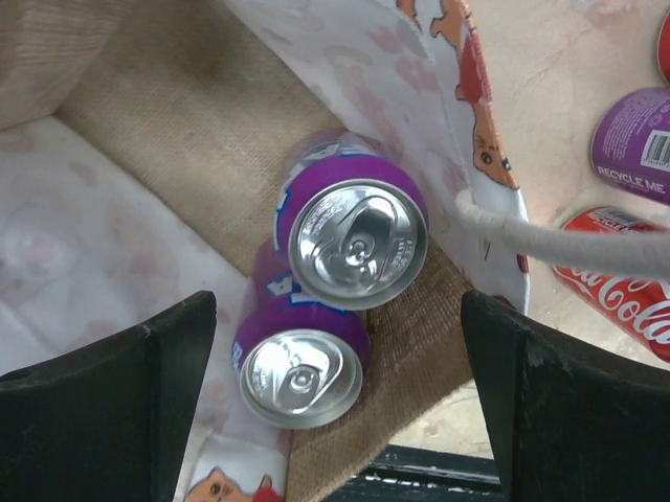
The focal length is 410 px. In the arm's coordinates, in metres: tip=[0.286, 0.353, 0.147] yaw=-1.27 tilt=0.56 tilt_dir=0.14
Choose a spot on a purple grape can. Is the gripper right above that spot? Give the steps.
Purple grape can: at (300, 350)
Going straight down, the gripper lands at: (335, 285)
Error right in the image ≈ -0.015 m
Error up in the image ≈ -0.030 m
Image right, in the arm's axes = (cos(yaw), sin(yaw)) = (cos(-1.27), sin(-1.27)) = (0.296, -0.955)
Image up, in the arm's axes = (-sin(yaw), cos(yaw)) = (0.955, 0.296)
Move = error right * image right + error up * image up = -0.015 * (0.296, -0.955) + (-0.030) * (0.955, 0.296) = (-0.033, 0.005) m
Goal = tip + move = (0.286, 0.353) + (-0.033, 0.005) = (0.253, 0.358) m
Length of the move = sqrt((-0.033)^2 + 0.005^2) = 0.033 m
Lined up (within 0.02 m)? 0.033 >= 0.02, so no
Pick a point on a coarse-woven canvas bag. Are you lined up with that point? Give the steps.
Coarse-woven canvas bag: at (194, 99)
Going straight down, the gripper lands at: (335, 285)
Error right in the image ≈ -0.072 m
Error up in the image ≈ 0.073 m
Image right, in the arm's axes = (cos(yaw), sin(yaw)) = (cos(-1.27), sin(-1.27)) = (0.296, -0.955)
Image up, in the arm's axes = (-sin(yaw), cos(yaw)) = (0.955, 0.296)
Move = error right * image right + error up * image up = -0.072 * (0.296, -0.955) + 0.073 * (0.955, 0.296) = (0.048, 0.090) m
Goal = tip + move = (0.286, 0.353) + (0.048, 0.090) = (0.334, 0.443) m
Length of the move = sqrt(0.048^2 + 0.090^2) = 0.102 m
Lined up (within 0.02 m)? 0.102 >= 0.02, so no
